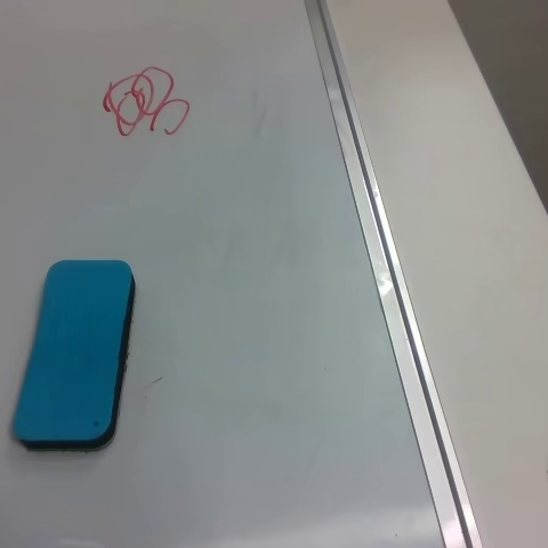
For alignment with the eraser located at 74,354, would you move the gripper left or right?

Left

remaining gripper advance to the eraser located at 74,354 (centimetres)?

About 26.0 cm

